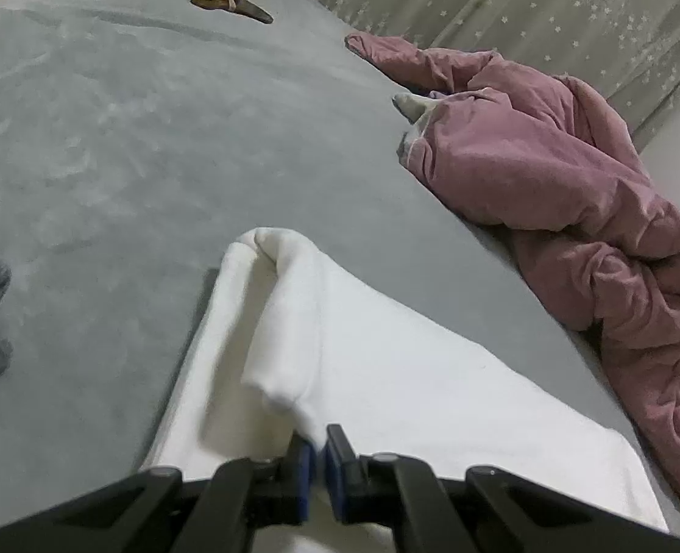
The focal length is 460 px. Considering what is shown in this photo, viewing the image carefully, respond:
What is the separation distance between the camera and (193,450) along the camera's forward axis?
14.1cm

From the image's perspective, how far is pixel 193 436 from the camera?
145mm

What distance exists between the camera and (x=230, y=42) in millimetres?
536

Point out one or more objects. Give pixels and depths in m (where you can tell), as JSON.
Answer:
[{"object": "white garment", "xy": [374, 363]}, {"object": "crumpled pink garment", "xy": [587, 205], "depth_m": 0.457}, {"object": "grey bed cover", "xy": [100, 156], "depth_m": 0.239}]

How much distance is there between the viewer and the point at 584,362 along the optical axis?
18.18 inches

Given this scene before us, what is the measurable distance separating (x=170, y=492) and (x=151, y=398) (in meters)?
0.092

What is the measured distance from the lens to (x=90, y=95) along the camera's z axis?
27.0 cm

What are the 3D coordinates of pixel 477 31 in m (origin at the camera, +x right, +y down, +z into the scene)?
(0.725, -1.314, 2.084)

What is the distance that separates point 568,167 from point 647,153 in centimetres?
266.1

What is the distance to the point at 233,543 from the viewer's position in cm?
6.2

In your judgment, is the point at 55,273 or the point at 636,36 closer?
the point at 55,273

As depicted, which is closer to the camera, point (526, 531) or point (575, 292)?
point (526, 531)

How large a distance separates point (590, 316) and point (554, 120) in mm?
379

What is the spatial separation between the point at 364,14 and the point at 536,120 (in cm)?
193.9

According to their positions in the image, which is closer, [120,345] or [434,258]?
[120,345]

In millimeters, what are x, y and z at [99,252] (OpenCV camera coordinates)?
(-114, -14, 195)

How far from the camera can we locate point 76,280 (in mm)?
177

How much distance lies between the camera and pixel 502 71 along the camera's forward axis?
29.57 inches
